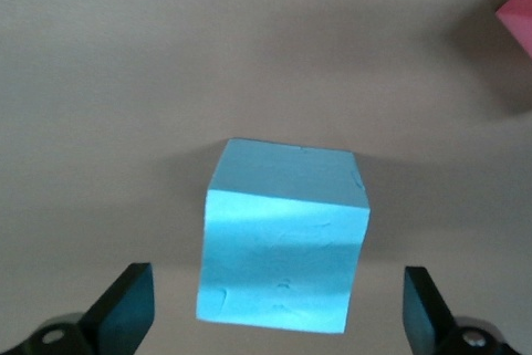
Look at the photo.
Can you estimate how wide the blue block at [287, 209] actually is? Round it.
roughly 2 inches

